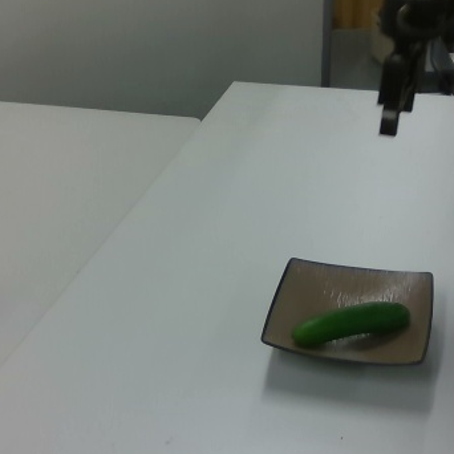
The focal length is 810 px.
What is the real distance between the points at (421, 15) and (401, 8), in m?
0.02
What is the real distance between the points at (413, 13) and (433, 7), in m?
0.02
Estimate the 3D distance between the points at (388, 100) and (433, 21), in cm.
10.2
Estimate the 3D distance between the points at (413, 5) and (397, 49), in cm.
5.3
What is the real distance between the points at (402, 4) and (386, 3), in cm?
2.4
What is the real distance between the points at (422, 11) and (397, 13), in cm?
2.9
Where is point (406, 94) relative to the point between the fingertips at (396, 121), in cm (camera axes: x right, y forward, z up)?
1.9, 2.0, 4.0
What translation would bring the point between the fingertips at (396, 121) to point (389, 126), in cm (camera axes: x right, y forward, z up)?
-2.1, -4.9, -1.8
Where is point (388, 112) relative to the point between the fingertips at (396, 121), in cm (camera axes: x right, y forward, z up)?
-2.5, -6.0, -0.2
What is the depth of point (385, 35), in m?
0.98
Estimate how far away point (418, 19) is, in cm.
95.1
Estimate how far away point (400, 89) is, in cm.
96.5
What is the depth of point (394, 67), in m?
0.96
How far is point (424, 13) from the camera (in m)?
0.95
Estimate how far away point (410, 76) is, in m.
0.99
